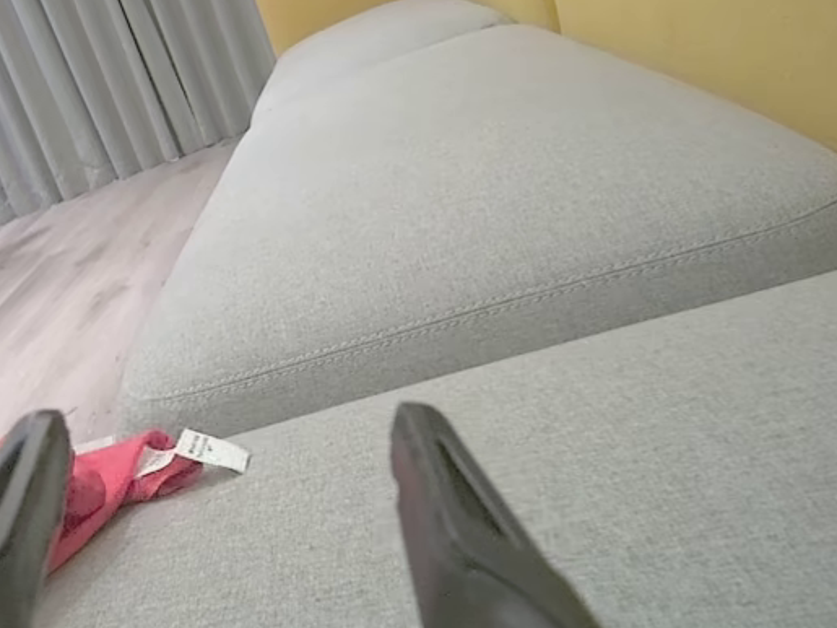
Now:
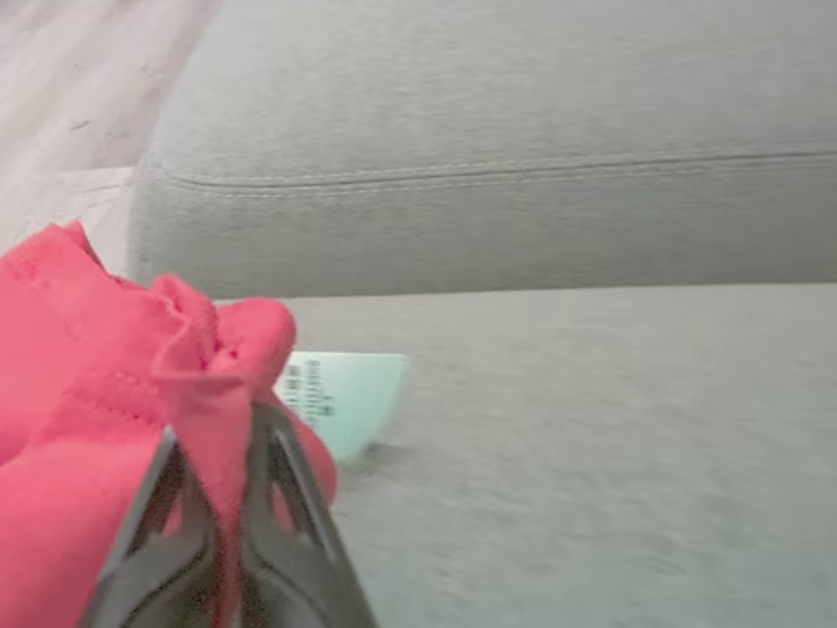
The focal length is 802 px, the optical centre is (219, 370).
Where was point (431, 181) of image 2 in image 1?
[299, 365]
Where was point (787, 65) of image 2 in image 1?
[490, 254]
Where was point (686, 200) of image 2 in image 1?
[453, 343]
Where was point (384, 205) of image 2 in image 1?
[274, 387]
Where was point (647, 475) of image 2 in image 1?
[370, 448]
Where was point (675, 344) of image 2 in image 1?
[393, 396]
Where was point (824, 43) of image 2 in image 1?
[509, 237]
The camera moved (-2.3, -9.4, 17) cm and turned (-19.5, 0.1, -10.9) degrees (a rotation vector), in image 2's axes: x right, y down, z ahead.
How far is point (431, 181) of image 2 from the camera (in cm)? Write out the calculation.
Match in image 1: (299, 365)
Lens distortion: small
With the camera's turn undone = (299, 365) rotated by (19.5, -0.1, 10.9) degrees = (329, 99)
Disparity in x = 329 - 431 = -102 px
Pixels from centre = 329 - 219 = 110 px
Depth = (focal length × move right - pixels from centre × move ahead) / disparity = (802 × (-2.3) - 110 × 17) / (-102) = (-1844.6 - 1870) / (-102) = -3714.6 / (-102) = 36.4 cm
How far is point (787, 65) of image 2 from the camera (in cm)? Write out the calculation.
Match in image 1: (490, 254)
Lens distortion: too large to triangulate
Depth by eye ≈ 32.9 cm
